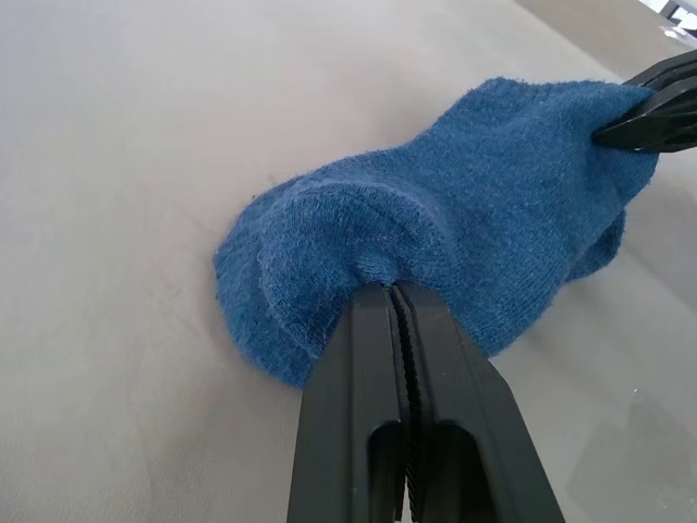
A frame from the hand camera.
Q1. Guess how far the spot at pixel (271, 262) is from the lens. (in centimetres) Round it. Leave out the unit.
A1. 10

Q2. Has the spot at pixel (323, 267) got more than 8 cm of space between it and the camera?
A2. yes

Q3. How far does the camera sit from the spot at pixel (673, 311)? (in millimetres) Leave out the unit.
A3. 183

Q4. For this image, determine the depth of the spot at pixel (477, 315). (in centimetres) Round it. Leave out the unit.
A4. 11

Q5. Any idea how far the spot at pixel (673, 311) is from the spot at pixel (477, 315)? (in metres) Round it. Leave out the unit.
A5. 0.13

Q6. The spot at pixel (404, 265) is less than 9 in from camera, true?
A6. yes

